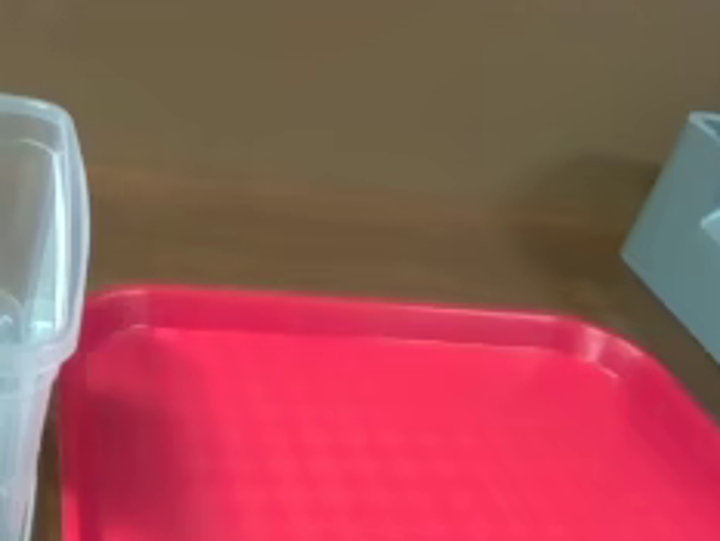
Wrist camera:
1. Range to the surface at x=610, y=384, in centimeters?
About 51.5cm from the camera.
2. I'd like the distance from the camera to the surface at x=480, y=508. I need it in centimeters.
40.3cm from the camera.
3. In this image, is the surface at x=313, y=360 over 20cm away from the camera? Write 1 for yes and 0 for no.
1
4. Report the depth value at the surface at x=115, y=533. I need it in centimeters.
I'd say 34.0cm.
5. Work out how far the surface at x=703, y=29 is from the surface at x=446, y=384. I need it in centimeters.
They're about 34.5cm apart.
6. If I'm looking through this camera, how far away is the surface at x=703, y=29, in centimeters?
It's 67.8cm away.
